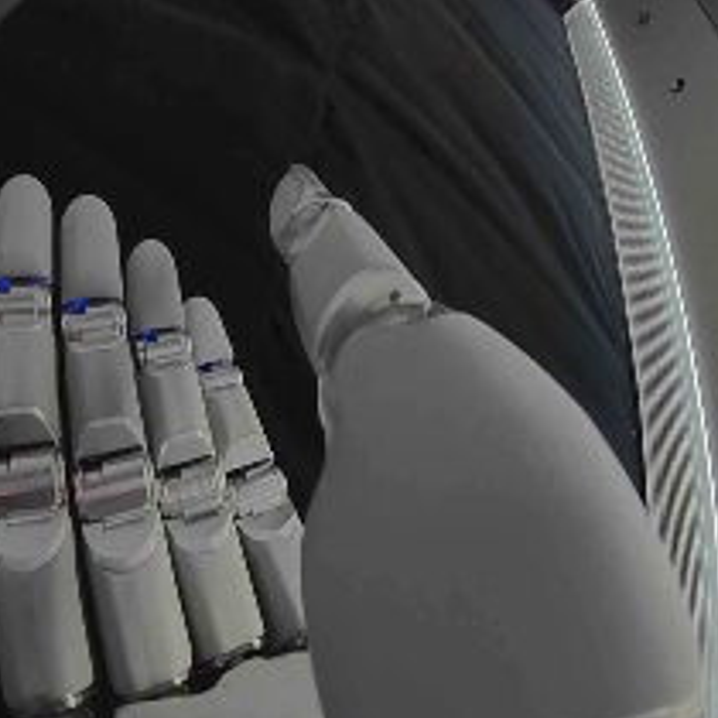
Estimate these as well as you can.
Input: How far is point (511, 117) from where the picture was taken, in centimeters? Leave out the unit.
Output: 146.6
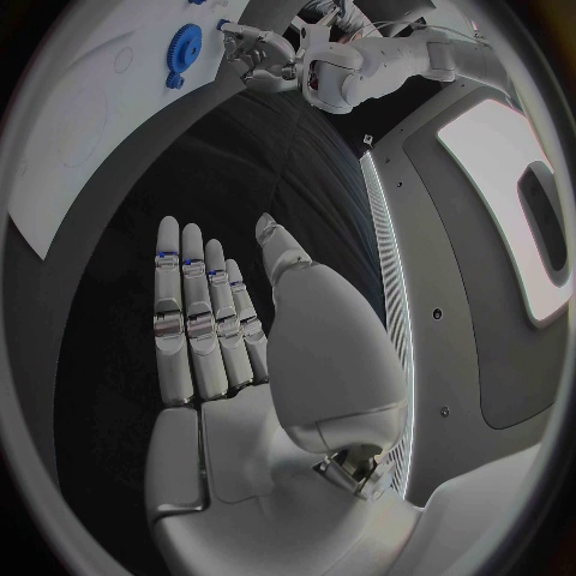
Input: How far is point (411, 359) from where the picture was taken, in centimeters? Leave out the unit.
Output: 115.2
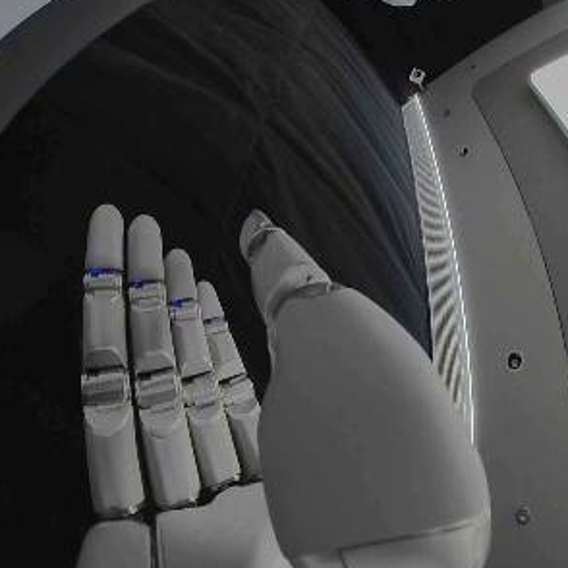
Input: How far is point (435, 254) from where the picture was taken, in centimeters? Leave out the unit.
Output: 180.4
